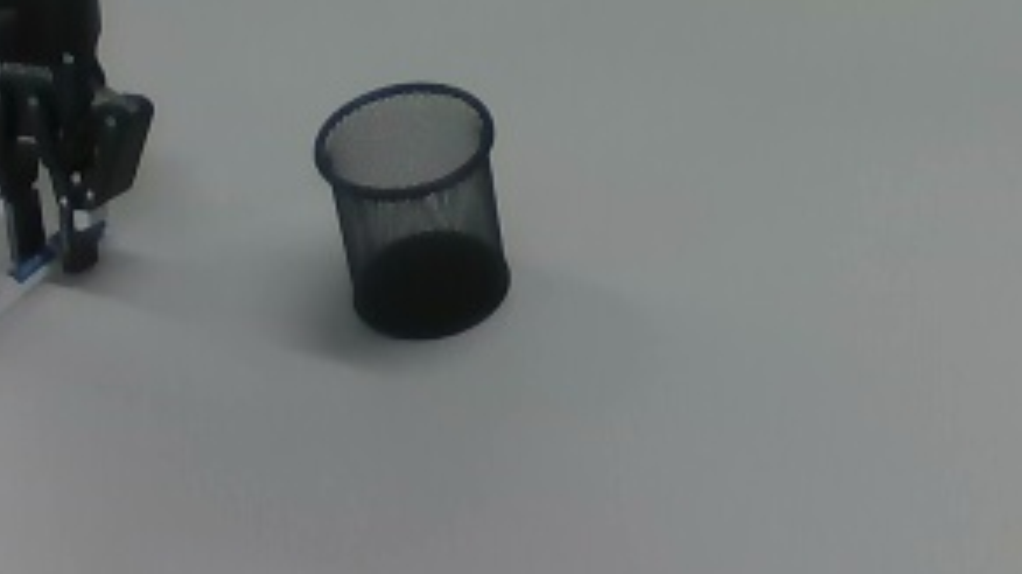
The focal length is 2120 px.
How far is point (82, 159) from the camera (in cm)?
112.5
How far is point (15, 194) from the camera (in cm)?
114.8
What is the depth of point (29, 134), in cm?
112.4
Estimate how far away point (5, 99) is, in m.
1.118
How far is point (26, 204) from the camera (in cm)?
115.4
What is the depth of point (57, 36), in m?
1.088
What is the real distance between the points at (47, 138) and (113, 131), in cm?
4.2
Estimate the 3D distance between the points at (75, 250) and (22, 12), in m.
0.140
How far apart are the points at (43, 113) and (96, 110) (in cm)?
2.7
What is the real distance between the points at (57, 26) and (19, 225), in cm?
13.1
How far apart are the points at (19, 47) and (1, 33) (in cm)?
1.1
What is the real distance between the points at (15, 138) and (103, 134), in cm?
6.3
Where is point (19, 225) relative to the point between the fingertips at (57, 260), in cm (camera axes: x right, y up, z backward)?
-2.0, 2.0, 0.5
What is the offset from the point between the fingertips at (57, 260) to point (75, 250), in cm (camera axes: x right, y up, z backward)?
1.4, 0.9, 2.3
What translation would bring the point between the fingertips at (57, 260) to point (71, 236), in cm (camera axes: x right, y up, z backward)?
1.3, 1.6, 2.6
